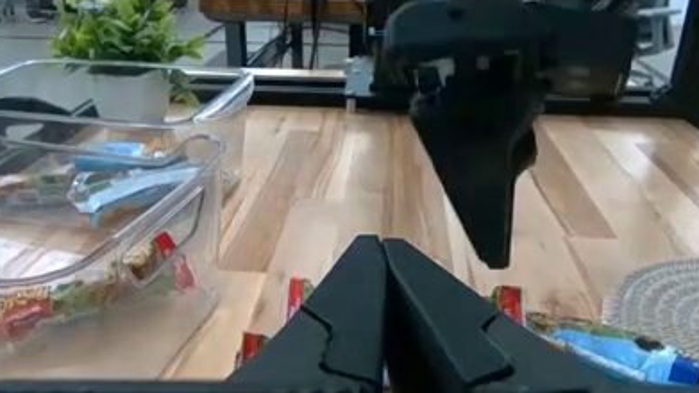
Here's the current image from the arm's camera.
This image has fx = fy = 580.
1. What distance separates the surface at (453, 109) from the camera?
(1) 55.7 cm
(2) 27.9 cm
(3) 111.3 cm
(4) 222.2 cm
(2) 27.9 cm
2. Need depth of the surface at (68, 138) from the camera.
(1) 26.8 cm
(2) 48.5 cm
(2) 48.5 cm
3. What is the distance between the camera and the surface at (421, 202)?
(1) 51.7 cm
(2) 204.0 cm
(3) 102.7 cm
(1) 51.7 cm
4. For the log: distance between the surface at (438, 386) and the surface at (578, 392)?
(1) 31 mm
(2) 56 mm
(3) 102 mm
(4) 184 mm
(1) 31 mm
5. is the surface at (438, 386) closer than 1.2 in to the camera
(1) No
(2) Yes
(1) No
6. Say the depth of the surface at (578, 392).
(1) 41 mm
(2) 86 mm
(1) 41 mm
